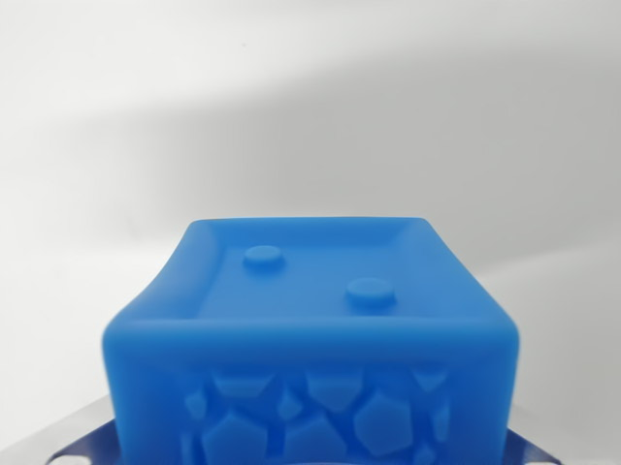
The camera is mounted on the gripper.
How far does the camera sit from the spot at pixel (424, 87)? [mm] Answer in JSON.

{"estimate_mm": 158}

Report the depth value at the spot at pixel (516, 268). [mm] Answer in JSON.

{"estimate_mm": 177}

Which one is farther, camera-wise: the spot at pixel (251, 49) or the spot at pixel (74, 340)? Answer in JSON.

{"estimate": "spot at pixel (74, 340)"}

